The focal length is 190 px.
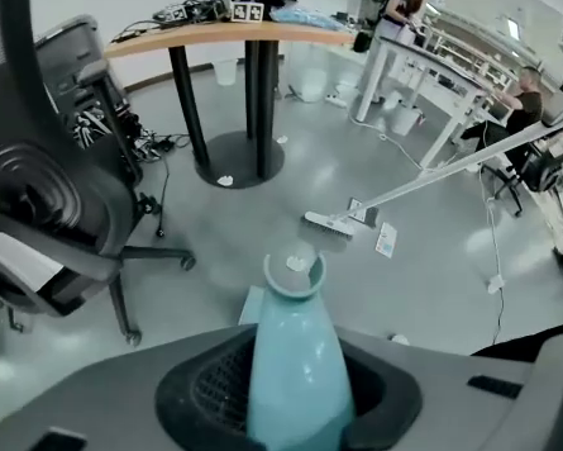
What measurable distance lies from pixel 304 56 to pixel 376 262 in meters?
3.96

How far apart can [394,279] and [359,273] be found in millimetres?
191

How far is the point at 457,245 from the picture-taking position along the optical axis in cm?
98.3

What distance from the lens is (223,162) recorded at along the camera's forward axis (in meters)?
1.17

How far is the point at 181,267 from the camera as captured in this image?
31.75 inches

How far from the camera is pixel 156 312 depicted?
693 millimetres

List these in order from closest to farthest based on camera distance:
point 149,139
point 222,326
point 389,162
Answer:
point 222,326 < point 149,139 < point 389,162

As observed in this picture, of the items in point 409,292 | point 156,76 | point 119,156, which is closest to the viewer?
point 119,156

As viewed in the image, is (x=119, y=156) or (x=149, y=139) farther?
(x=149, y=139)

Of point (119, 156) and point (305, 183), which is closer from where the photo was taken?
point (119, 156)

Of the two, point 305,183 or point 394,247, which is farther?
point 305,183

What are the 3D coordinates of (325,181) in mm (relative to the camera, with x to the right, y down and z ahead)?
(273, -271, 1150)

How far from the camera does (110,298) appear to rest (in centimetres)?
68.5

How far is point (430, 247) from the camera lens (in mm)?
958

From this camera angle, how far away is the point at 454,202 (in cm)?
119.3

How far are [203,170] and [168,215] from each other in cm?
36.0

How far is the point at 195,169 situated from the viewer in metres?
1.13

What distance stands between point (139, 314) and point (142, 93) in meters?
2.53

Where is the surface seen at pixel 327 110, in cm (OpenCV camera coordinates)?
(44.1, -112.6, 169.3)

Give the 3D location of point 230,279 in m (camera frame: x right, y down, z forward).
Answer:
(-0.222, 0.235, 0.802)

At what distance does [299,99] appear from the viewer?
177.9 cm

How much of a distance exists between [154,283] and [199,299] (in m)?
0.23

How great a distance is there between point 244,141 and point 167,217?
2.458 feet
